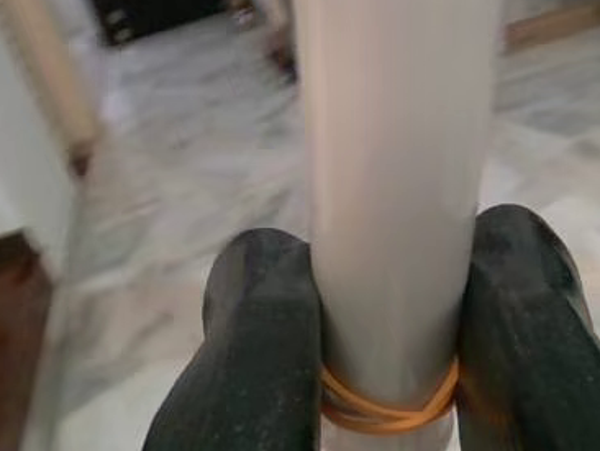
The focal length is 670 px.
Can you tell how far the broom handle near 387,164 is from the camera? The depth is 7.0 cm.
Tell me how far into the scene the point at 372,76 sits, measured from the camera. The point at 372,76 sits about 6.4 cm away.
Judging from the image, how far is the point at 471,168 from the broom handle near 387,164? Around 1.6 cm.
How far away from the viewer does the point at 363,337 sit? I'd say 8.2 cm.
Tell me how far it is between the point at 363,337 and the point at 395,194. roughly 2.0 cm
